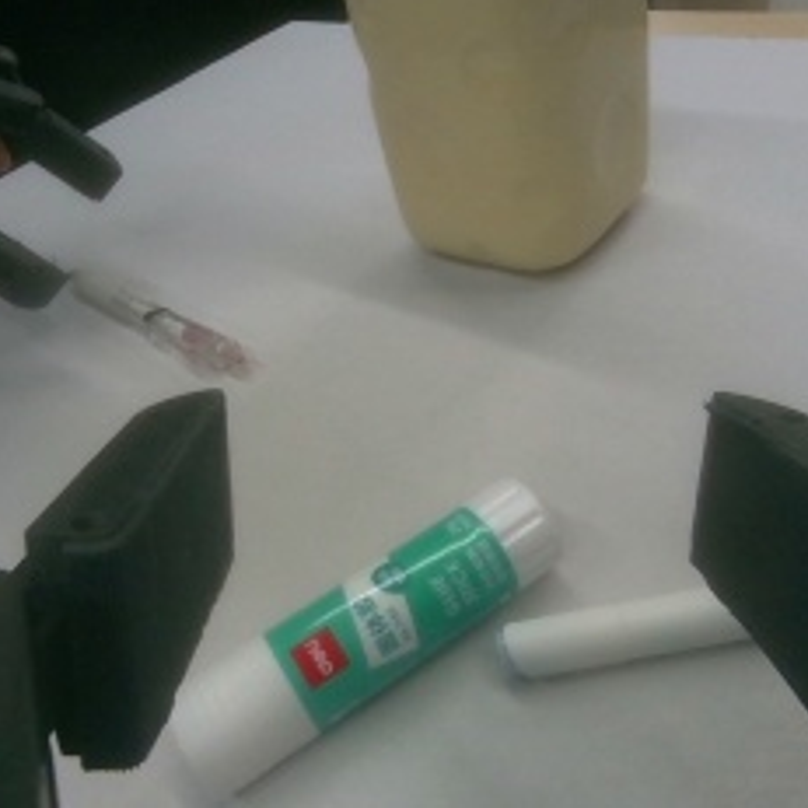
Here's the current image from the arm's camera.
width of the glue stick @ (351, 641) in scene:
2.3 centimeters
